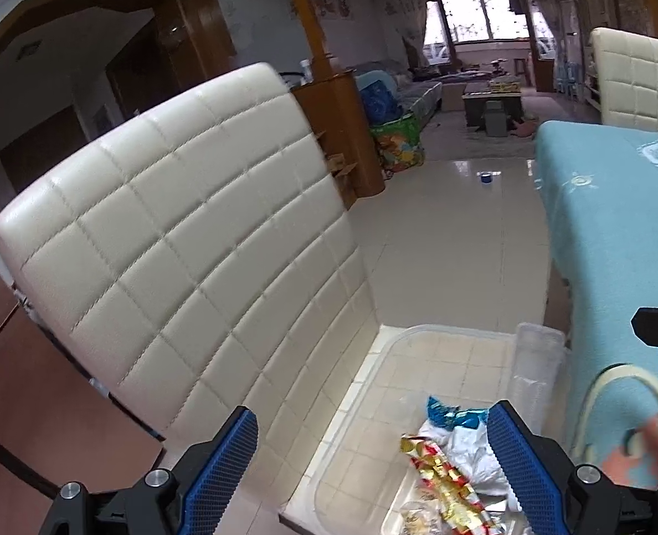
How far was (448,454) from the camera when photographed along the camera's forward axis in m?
0.338

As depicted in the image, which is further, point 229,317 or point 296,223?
point 296,223

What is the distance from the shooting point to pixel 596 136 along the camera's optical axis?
0.378 m

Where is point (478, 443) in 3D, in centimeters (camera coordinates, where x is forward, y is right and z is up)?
(32.5, 17.0, -20.0)

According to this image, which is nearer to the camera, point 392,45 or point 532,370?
point 532,370

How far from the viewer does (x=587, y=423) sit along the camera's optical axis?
0.128 m

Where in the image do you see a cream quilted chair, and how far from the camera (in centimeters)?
(179, 238), 31.0 centimeters

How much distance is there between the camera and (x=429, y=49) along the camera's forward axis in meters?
4.738

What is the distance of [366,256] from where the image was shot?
67.39 inches

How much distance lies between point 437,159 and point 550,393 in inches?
100.44

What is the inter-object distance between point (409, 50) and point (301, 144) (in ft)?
18.972

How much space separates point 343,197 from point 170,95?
1.766m

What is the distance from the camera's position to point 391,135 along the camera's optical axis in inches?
94.25

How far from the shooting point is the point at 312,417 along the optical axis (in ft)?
1.527

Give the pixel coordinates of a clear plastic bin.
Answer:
(350, 438)

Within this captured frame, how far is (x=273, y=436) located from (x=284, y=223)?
26.7 centimetres

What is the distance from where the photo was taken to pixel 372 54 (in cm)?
436.7

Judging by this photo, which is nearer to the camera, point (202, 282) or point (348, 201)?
point (202, 282)

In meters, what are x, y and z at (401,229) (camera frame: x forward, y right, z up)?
(1.811, 0.389, 0.208)
